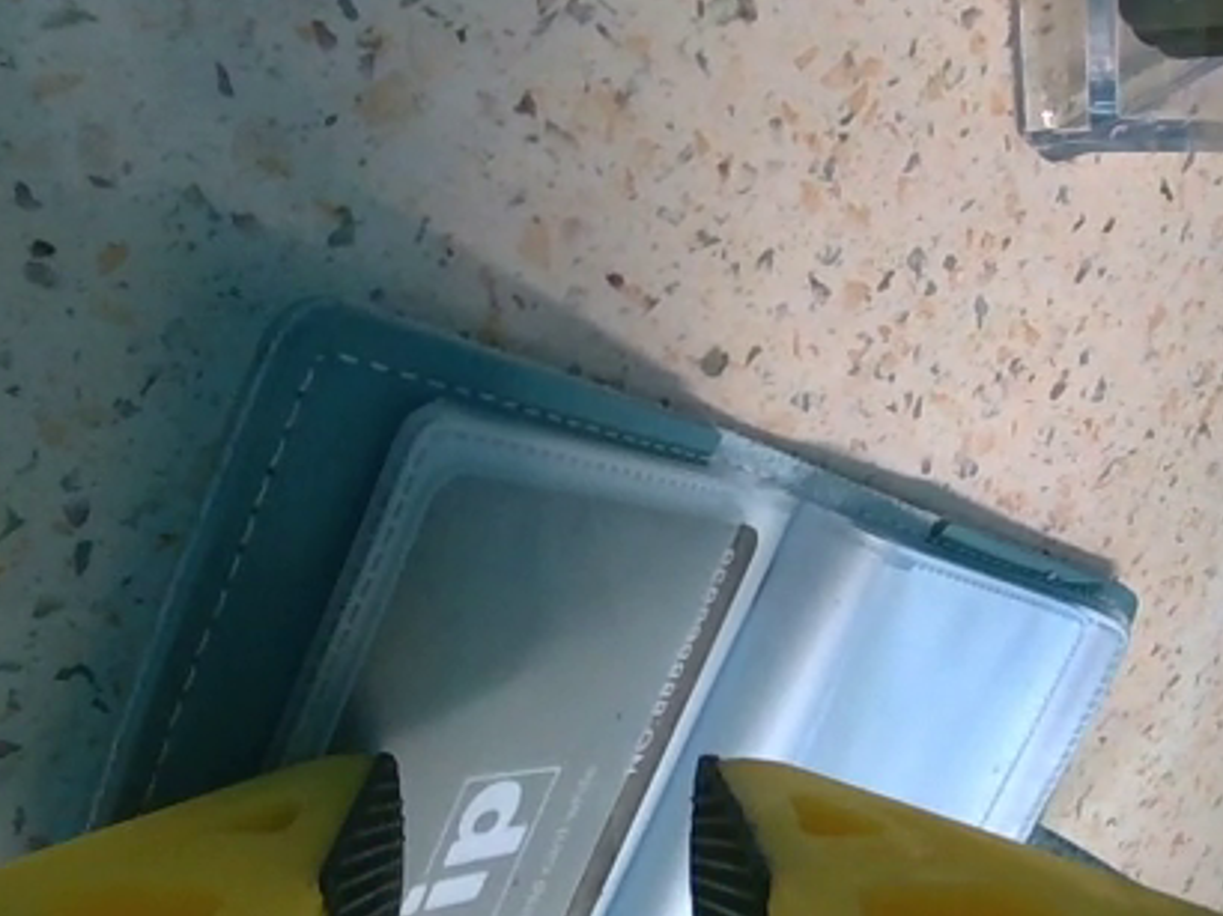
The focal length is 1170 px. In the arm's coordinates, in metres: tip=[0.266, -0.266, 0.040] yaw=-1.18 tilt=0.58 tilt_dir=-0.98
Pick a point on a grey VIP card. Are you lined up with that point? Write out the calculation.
Grey VIP card: at (562, 631)
Spot straight below the gripper: (428, 686)
Gap right in the picture: about 0.015 m
Gap up in the picture: about 0.000 m
Picture right, in the arm's axes = (cos(yaw), sin(yaw)) = (cos(-1.18), sin(-1.18)) = (0.381, -0.925)
Picture up, in the arm's axes = (-sin(yaw), cos(yaw)) = (0.925, 0.381)
Move = gap right * picture right + gap up * picture up = 0.015 * (0.381, -0.925) + 0.000 * (0.925, 0.381) = (0.006, -0.014) m
Goal = tip + move = (0.266, -0.266) + (0.006, -0.014) = (0.272, -0.280) m
Distance to move = sqrt(0.006^2 + (-0.014)^2) = 0.015 m
Lined up (within 0.02 m)? 0.015 < 0.02, so yes
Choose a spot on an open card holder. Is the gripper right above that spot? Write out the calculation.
Open card holder: at (240, 538)
Spot straight below the gripper: (428, 686)
Gap right in the picture: about -0.015 m
Gap up in the picture: about 0.018 m
Picture right, in the arm's axes = (cos(yaw), sin(yaw)) = (cos(-1.18), sin(-1.18)) = (0.381, -0.925)
Picture up, in the arm's axes = (-sin(yaw), cos(yaw)) = (0.925, 0.381)
Move = gap right * picture right + gap up * picture up = -0.015 * (0.381, -0.925) + 0.018 * (0.925, 0.381) = (0.011, 0.021) m
Goal = tip + move = (0.266, -0.266) + (0.011, 0.021) = (0.277, -0.245) m
Distance to move = sqrt(0.011^2 + 0.021^2) = 0.024 m
Lined up (within 0.02 m)? 0.024 >= 0.02, so no
